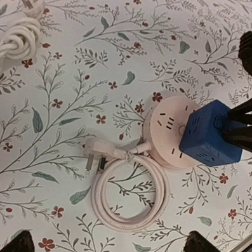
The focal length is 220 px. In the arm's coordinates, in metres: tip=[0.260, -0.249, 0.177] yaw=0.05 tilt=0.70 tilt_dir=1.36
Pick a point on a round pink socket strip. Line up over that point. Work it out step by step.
Round pink socket strip: at (166, 128)
Spot straight below the gripper: (80, 207)
Offset right in the picture: about 0.105 m
Offset up in the picture: about 0.101 m
Picture right, in the arm's axes = (cos(yaw), sin(yaw)) = (cos(0.05), sin(0.05)) = (0.999, 0.050)
Picture up, in the arm's axes = (-sin(yaw), cos(yaw)) = (-0.050, 0.999)
Move = offset right * picture right + offset up * picture up = 0.105 * (0.999, 0.050) + 0.101 * (-0.050, 0.999) = (0.100, 0.106) m
Goal = tip + move = (0.260, -0.249) + (0.100, 0.106) = (0.360, -0.143) m
Length of the move = sqrt(0.100^2 + 0.106^2) = 0.146 m
Lined up already (within 0.02 m)? 0.146 >= 0.02, so no
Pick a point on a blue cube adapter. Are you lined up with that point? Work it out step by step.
Blue cube adapter: at (206, 134)
Spot straight below the gripper: (80, 207)
Offset right in the picture: about 0.127 m
Offset up in the picture: about 0.081 m
Picture right, in the arm's axes = (cos(yaw), sin(yaw)) = (cos(0.05), sin(0.05)) = (0.999, 0.050)
Picture up, in the arm's axes = (-sin(yaw), cos(yaw)) = (-0.050, 0.999)
Move = offset right * picture right + offset up * picture up = 0.127 * (0.999, 0.050) + 0.081 * (-0.050, 0.999) = (0.123, 0.087) m
Goal = tip + move = (0.260, -0.249) + (0.123, 0.087) = (0.383, -0.162) m
Length of the move = sqrt(0.123^2 + 0.087^2) = 0.151 m
Lined up (within 0.02 m)? 0.151 >= 0.02, so no
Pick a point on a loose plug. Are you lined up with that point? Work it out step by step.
Loose plug: at (100, 147)
Spot straight below the gripper: (80, 207)
Offset right in the picture: about 0.019 m
Offset up in the picture: about 0.072 m
Picture right, in the arm's axes = (cos(yaw), sin(yaw)) = (cos(0.05), sin(0.05)) = (0.999, 0.050)
Picture up, in the arm's axes = (-sin(yaw), cos(yaw)) = (-0.050, 0.999)
Move = offset right * picture right + offset up * picture up = 0.019 * (0.999, 0.050) + 0.072 * (-0.050, 0.999) = (0.015, 0.073) m
Goal = tip + move = (0.260, -0.249) + (0.015, 0.073) = (0.275, -0.176) m
Length of the move = sqrt(0.015^2 + 0.073^2) = 0.075 m
Lined up (within 0.02 m)? 0.075 >= 0.02, so no
